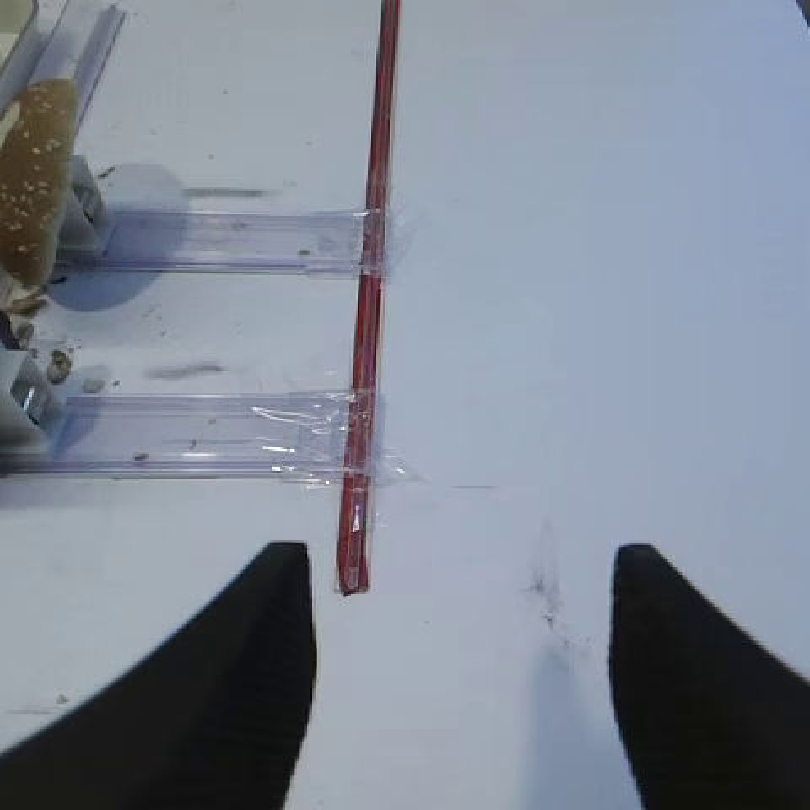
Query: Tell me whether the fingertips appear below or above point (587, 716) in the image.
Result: above
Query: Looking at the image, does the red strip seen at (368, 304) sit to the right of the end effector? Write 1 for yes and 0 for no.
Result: 0
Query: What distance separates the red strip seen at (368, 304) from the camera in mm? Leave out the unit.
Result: 378
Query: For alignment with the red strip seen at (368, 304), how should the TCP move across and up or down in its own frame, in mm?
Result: left: 42, down: 33
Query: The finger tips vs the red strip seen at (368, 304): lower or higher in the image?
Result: lower
